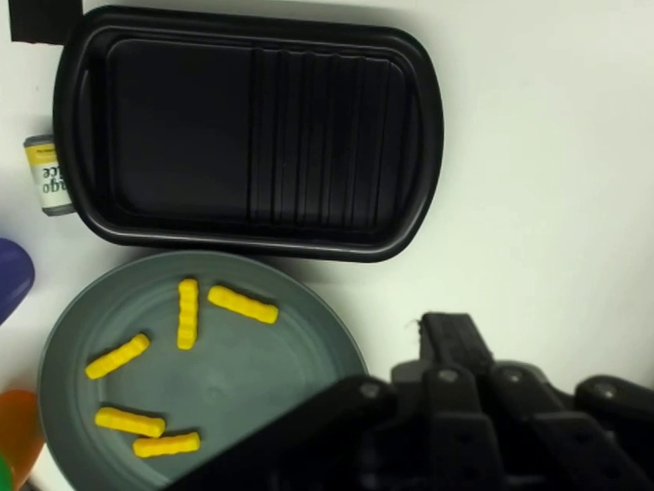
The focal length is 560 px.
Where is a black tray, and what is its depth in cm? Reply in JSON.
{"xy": [246, 138], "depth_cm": 40.5}
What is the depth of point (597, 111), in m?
0.398
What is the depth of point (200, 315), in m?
0.438
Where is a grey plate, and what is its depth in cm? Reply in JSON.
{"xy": [230, 384], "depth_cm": 45.6}
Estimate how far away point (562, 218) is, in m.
0.420
